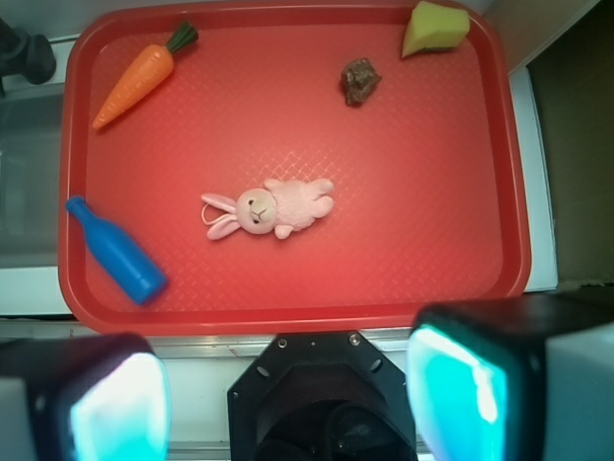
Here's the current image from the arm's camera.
the red tray at [429, 190] camera range: 31.3 centimetres
the spot at [66, 313] camera range: 27.6 centimetres
pixel of the blue bottle: [116, 253]
range to the carrot: 28.6 centimetres
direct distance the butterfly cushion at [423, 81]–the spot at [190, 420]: no butterfly cushion in view
the spot at [527, 152] depth: 32.6 centimetres
